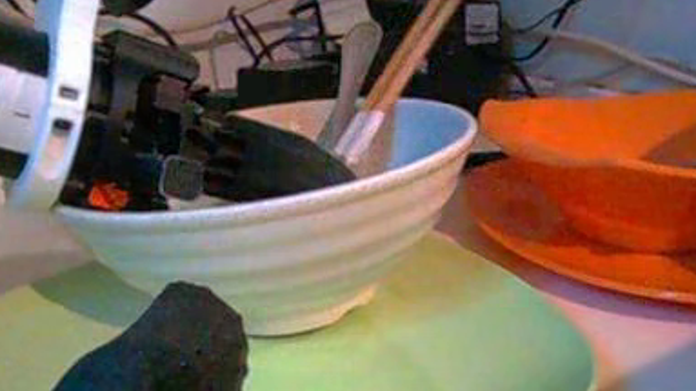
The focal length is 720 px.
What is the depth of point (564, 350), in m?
0.257
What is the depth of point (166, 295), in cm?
9.2
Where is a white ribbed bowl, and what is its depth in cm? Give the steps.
Location: (302, 259)
Edges: (133, 285), (457, 183)
Apparent size = sqrt((457 - 133)**2 + (285 - 183)**2) = 340 px
Physical size ~ 11.4 cm
Depth = focal length * physical size / apparent size = 720 * 11.4 / 340 = 24.1 cm
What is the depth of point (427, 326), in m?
0.281
